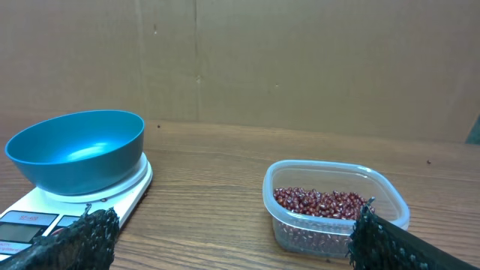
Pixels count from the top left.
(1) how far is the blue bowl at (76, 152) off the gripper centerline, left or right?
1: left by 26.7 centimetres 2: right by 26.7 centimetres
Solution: 1: left by 26.7 centimetres
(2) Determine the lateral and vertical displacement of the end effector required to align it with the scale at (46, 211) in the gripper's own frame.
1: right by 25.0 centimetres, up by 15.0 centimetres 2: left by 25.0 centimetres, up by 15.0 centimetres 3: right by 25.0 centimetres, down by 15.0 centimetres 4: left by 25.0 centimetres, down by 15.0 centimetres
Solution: 4: left by 25.0 centimetres, down by 15.0 centimetres
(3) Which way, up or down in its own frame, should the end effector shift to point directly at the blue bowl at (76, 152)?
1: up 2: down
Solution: 2: down
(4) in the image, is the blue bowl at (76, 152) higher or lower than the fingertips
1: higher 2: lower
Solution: 1: higher
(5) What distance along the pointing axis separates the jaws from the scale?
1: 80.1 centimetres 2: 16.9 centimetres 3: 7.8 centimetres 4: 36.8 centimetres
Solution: 2: 16.9 centimetres
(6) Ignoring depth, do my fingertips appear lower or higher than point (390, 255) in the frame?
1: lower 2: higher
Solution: 2: higher
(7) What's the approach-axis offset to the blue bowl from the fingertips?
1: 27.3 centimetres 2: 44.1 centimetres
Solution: 1: 27.3 centimetres
